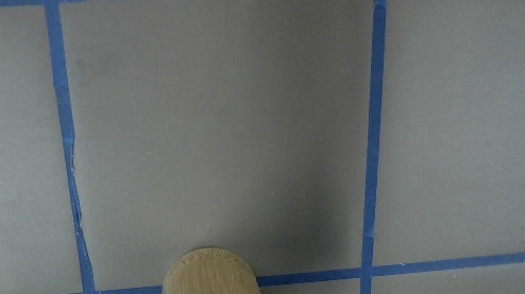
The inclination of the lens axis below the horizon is 73 deg.
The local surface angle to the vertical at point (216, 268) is 0 deg.
